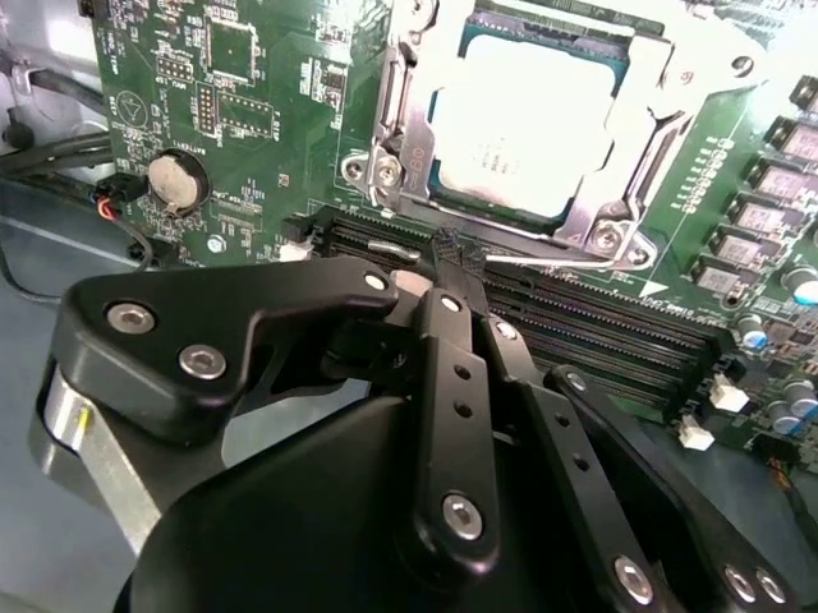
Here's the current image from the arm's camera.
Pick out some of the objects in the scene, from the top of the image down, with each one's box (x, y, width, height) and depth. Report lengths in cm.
1. green circuit board: [95, 0, 723, 402], 16.1 cm
2. silver processor chip: [432, 34, 184, 183], 13.8 cm
3. black cable: [0, 50, 105, 65], 19.8 cm
4. black cable: [0, 132, 110, 43], 20.1 cm
5. black cable: [13, 148, 101, 28], 20.5 cm
6. black cable: [5, 172, 92, 43], 22.6 cm
7. silver processor chip: [736, 203, 49, 31], 13.5 cm
8. black cable: [110, 217, 45, 56], 19.4 cm
9. silver processor chip: [716, 236, 46, 30], 14.0 cm
10. black cable: [0, 244, 61, 61], 18.1 cm
11. silver processor chip: [695, 267, 45, 27], 14.7 cm

